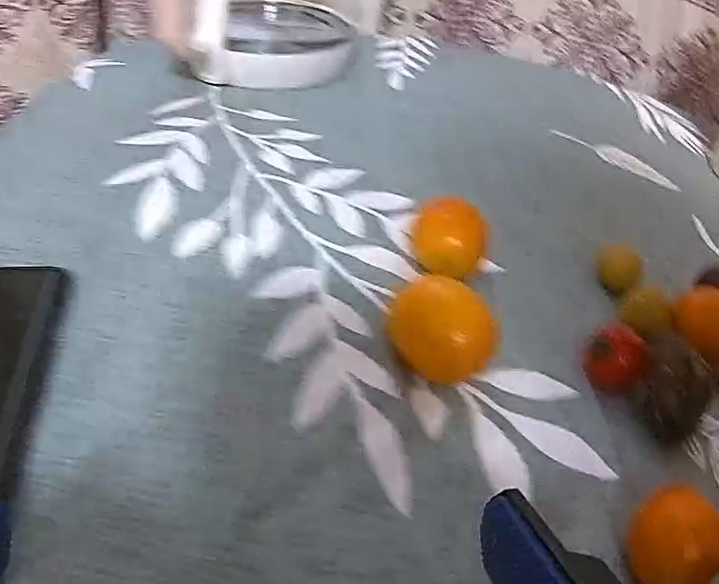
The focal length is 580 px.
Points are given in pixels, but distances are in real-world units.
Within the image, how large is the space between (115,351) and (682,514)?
21.0 cm

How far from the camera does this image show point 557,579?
0.081 meters

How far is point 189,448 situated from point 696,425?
0.202m

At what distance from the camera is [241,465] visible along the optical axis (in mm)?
177

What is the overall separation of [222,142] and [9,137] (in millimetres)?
137

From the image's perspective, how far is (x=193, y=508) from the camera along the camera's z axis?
6.33 inches

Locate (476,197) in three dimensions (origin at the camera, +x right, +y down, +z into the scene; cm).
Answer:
(7.0, -5.5, 33.6)

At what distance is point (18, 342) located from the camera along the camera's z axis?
0.187 meters

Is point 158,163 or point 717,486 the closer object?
point 717,486

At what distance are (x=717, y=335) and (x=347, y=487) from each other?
7.65 inches

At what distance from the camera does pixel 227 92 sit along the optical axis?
0.403 meters

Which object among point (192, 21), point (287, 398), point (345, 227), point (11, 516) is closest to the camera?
point (11, 516)

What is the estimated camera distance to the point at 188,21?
1.198 ft

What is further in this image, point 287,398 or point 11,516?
point 287,398

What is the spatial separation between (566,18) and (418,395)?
56.5 centimetres

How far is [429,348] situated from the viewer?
20.9cm

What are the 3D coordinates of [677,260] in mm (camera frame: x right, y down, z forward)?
(203, -22, 328)

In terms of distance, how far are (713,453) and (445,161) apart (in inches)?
9.23

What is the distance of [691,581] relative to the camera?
148 mm

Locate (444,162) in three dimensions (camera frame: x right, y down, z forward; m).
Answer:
(0.056, -0.082, 0.362)

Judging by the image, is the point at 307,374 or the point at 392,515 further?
the point at 307,374

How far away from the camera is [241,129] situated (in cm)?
35.6

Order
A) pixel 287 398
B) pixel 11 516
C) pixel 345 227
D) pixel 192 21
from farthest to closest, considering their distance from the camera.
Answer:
pixel 192 21
pixel 345 227
pixel 287 398
pixel 11 516
